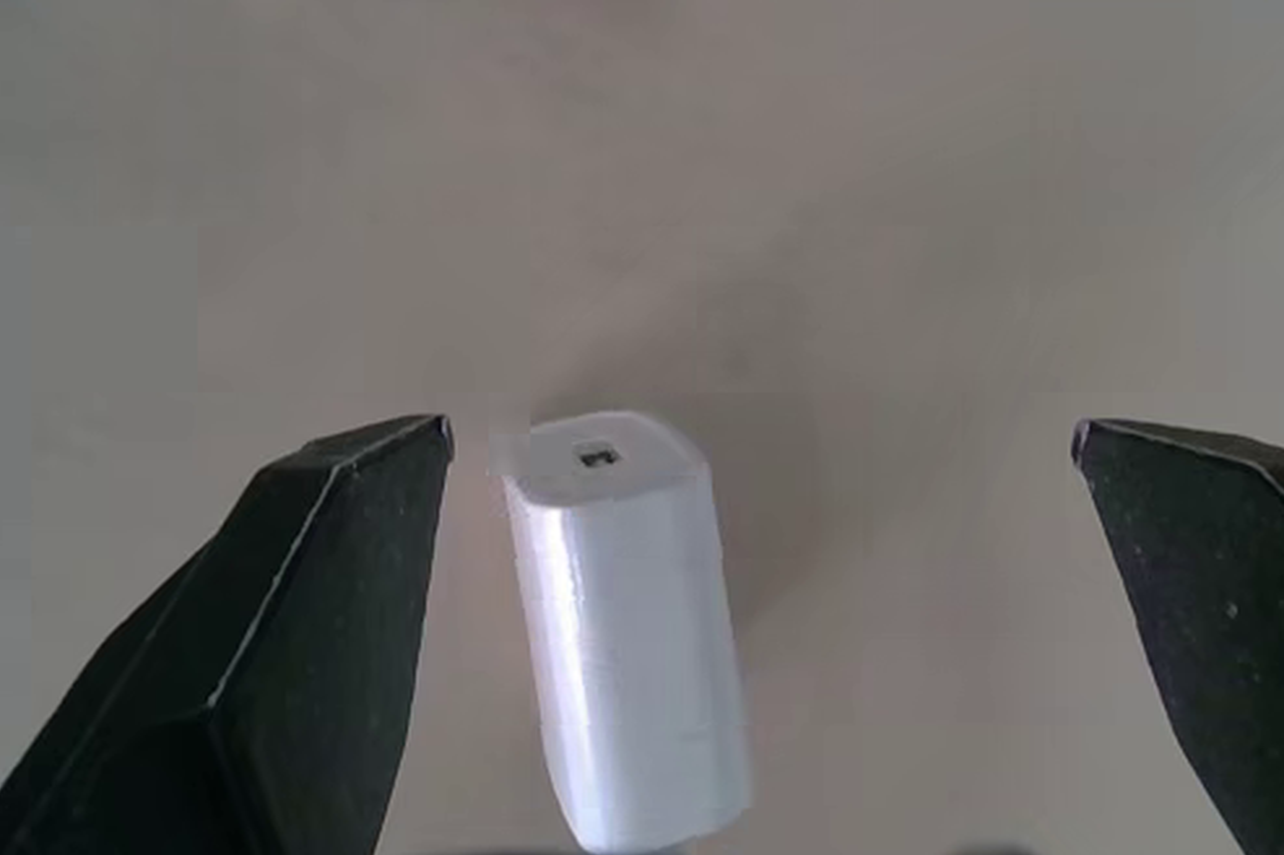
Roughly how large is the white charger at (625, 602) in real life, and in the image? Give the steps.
True size ≈ 5.7 cm
Opposite edges: (595, 415), (666, 848)
Size in the image = sqrt((666 - 595)^2 + (848 - 415)^2) = 439 px
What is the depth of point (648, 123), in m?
0.144
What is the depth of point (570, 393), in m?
0.147
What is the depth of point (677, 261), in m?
0.150
